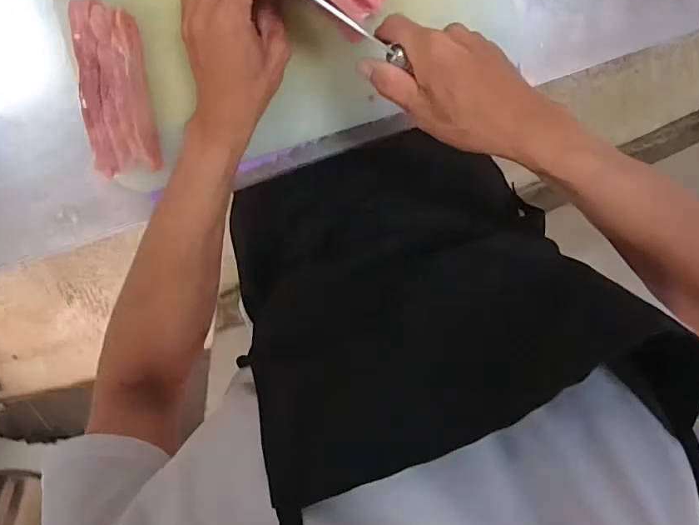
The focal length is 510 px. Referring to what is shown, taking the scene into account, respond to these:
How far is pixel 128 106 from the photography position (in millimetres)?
366

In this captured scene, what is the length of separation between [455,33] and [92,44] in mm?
274

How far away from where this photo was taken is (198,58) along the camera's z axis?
339 mm

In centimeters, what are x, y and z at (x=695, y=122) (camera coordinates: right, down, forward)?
(114.9, -40.1, 136.0)

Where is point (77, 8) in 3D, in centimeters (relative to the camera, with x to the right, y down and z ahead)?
(-21.4, -18.4, 31.7)

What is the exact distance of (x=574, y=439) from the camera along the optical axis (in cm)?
20.4

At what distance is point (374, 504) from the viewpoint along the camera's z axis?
0.619 ft

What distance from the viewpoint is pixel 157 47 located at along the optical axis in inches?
14.80

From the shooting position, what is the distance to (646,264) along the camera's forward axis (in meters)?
0.304

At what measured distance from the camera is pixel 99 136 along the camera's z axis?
367 mm

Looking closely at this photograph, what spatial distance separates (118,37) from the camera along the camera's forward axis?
343mm

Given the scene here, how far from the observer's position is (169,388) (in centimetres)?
36.5

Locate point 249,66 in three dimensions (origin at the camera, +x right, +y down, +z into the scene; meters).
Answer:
(-0.073, -0.139, 0.343)

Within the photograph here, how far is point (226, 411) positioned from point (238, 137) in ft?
0.653
